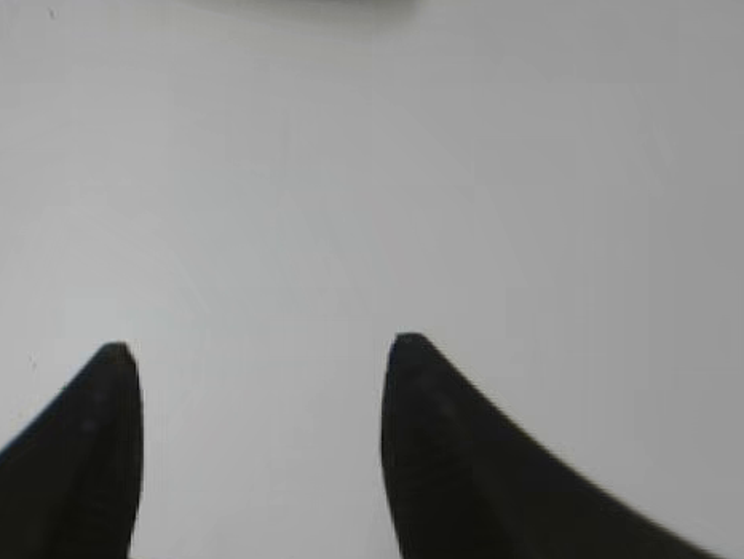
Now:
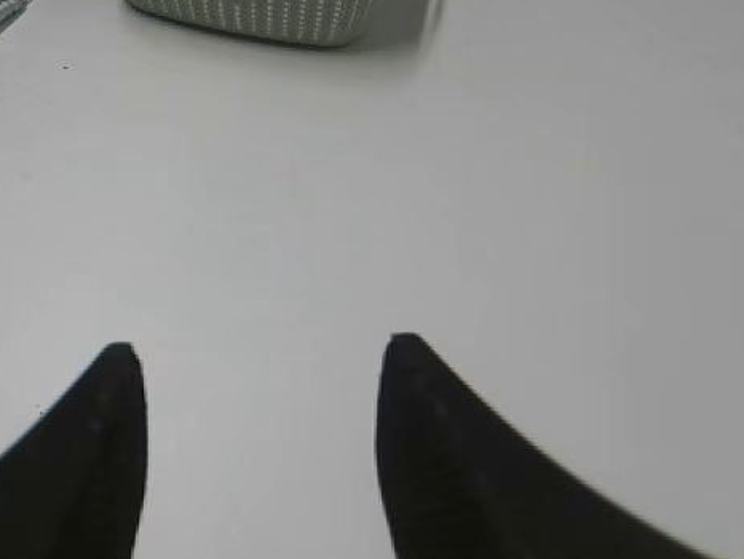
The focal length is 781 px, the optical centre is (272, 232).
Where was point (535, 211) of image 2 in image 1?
[537, 163]
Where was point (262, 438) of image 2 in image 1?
[259, 402]
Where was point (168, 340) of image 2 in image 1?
[163, 303]
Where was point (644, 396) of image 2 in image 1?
[641, 355]
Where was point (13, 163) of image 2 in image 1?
out of view
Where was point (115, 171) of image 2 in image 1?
[105, 124]
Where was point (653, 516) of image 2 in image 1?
[646, 476]
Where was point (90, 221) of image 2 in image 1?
[80, 178]
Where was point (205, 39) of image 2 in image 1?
out of view
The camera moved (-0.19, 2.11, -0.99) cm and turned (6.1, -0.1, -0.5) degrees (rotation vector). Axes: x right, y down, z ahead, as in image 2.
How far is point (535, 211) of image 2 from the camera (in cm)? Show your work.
Match in image 1: (537, 163)
Lens distortion: small
Corrected for the turn = (537, 163) rotated by (-6.1, 0.1, 0.5) degrees = (538, 249)
Shift in y = 249 − 211 = 38 px
Pixels from centre = 249 − 232 = 17 px
Depth = (focal length × move down − pixels from centre × move ahead) ÷ shift = (781 × 2.11 − 17 × (-0.99)) ÷ 38 = (1647.91 − (-16.83)) ÷ 38 = 1664.74 ÷ 38 = 43.8 cm
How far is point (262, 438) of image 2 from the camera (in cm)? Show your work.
Match in image 1: (259, 402)
Lens distortion: small
Corrected for the turn = (259, 402) rotated by (-6.1, 0.1, 0.5) degrees = (258, 491)
Shift in y = 491 − 438 = 53 px
Pixels from centre = 491 − 232 = 259 px
Depth = (focal length × move down − pixels from centre × move ahead) ÷ shift = (781 × 2.11 − 259 × (-0.99)) ÷ 53 = (1647.91 − (-256.41)) ÷ 53 = 1904.32 ÷ 53 = 35.9 cm
